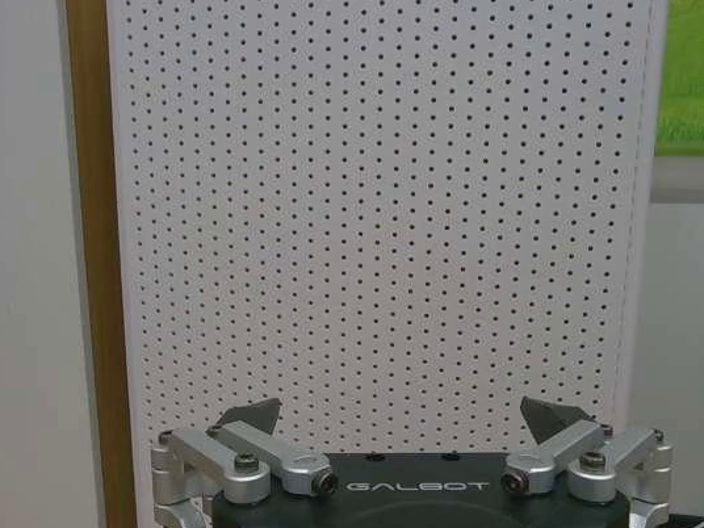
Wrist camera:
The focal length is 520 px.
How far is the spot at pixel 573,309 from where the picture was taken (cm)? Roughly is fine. 49 cm
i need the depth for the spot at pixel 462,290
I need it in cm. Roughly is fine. 50 cm
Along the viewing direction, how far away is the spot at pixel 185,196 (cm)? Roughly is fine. 55 cm
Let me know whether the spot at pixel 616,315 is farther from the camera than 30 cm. yes
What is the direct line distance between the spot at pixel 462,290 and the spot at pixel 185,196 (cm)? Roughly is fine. 30 cm
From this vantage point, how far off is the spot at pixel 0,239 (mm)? 638 mm
